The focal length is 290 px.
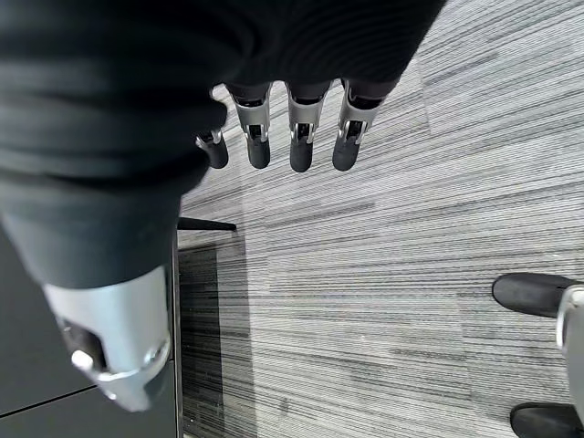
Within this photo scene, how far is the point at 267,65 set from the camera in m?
0.078

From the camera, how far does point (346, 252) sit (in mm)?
663

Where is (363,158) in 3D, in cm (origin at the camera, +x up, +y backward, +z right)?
(16.5, -65.1, 19.3)

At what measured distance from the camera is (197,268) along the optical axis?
3.252 feet

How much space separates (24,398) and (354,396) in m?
0.594

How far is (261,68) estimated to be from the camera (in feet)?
0.258

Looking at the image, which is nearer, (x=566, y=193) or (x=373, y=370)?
(x=566, y=193)

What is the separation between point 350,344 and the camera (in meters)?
0.643

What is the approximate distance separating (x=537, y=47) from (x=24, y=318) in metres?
0.939

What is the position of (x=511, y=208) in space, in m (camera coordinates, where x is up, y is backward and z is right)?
(0.039, -0.486, 0.391)

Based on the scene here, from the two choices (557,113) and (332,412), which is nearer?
(557,113)

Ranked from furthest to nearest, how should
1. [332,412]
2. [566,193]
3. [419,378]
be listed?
[332,412] > [419,378] > [566,193]

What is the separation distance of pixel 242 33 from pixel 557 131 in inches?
24.00

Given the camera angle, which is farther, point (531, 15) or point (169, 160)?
point (531, 15)

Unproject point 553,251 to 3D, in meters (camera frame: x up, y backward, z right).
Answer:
(-0.031, -0.450, 0.429)

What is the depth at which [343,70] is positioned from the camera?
0.085 meters

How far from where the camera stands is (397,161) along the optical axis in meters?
0.605

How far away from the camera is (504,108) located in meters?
0.501

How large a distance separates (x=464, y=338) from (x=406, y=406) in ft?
0.589

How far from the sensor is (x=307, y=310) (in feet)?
2.345

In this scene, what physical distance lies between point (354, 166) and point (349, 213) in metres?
0.109

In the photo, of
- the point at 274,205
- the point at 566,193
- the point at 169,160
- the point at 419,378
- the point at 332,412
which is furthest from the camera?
the point at 274,205

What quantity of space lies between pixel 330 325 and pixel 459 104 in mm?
522
